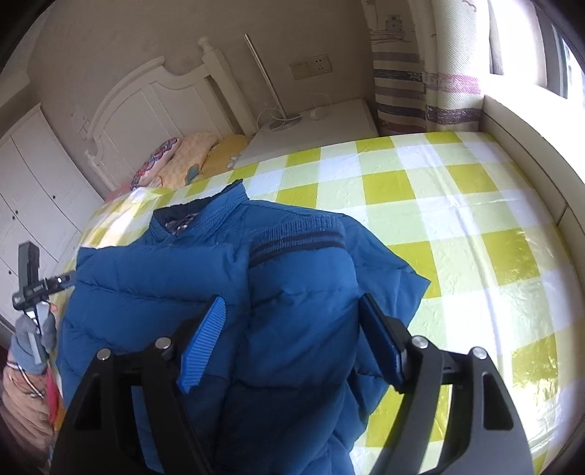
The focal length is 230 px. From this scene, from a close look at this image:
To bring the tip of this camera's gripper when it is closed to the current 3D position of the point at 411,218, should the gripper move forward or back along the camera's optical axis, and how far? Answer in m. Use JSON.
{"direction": "forward", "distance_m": 0.071}

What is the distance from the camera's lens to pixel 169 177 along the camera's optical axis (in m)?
0.845

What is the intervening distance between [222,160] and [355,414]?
96.4cm

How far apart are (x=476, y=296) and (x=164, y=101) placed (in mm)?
1390

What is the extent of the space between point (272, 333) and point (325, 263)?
1.96 inches

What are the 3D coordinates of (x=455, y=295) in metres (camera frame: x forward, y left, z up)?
(0.139, -0.128, -0.042)

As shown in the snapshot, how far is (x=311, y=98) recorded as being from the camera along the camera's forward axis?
0.871m

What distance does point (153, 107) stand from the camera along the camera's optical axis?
0.928m

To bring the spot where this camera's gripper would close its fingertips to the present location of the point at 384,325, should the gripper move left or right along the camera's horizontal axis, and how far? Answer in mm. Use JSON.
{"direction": "right", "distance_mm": 38}

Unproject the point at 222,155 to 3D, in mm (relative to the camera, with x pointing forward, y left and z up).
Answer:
(914, 309, 381)

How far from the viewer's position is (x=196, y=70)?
2.508ft

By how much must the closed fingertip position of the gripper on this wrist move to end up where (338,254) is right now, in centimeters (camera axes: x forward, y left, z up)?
(0.3, -2.6, 2.9)

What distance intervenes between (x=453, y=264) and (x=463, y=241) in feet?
0.094

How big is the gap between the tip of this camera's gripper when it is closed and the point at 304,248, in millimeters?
34

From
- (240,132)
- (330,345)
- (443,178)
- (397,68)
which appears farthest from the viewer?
(240,132)

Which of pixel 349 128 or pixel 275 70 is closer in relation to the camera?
pixel 349 128

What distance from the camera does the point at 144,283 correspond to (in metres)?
0.175

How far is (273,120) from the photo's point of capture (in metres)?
0.962

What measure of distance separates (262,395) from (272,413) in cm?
1.3

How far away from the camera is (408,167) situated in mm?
245

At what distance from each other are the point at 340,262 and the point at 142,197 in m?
0.609

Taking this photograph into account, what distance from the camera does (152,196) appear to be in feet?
1.722

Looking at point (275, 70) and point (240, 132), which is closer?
point (275, 70)

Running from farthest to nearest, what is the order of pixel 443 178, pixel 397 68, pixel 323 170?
pixel 397 68 → pixel 323 170 → pixel 443 178

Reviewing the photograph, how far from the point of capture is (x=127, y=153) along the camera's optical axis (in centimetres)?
120.2

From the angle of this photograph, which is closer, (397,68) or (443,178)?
(443,178)

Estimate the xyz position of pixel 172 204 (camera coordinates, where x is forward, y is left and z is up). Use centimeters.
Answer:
(42.9, 25.6, 7.9)
